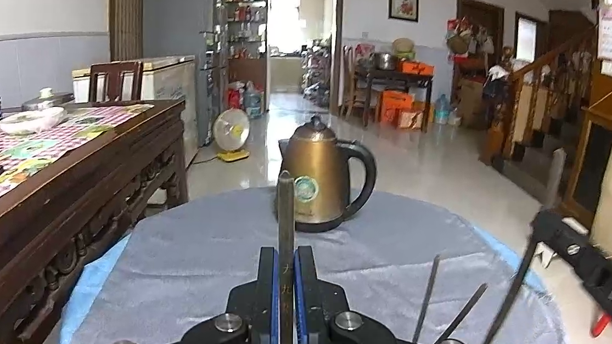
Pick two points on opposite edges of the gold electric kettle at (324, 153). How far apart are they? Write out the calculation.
Real size ~ 23.9 cm
Edges: (315, 115), (342, 221)
Apparent size = sqrt((342 - 315)**2 + (221 - 115)**2) = 109 px
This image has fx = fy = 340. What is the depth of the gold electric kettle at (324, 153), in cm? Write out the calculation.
Depth = focal length * real size / apparent size = 340 * 23.9 / 109 = 74.6 cm
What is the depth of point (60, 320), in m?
0.426
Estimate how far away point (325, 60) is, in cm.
487.8
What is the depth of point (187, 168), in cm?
268.8
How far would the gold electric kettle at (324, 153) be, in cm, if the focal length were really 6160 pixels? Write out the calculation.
Depth = focal length * real size / apparent size = 6160 * 23.9 / 109 = 1350.7 cm
